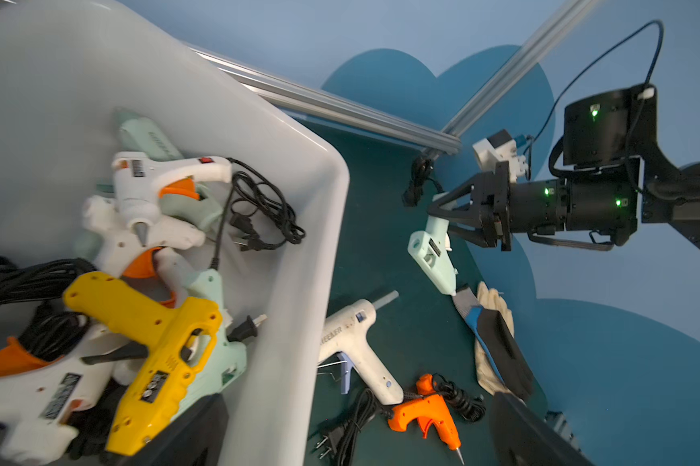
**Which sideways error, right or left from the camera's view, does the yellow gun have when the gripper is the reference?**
left

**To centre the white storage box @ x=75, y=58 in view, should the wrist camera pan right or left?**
left

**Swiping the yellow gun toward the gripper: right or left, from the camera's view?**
right

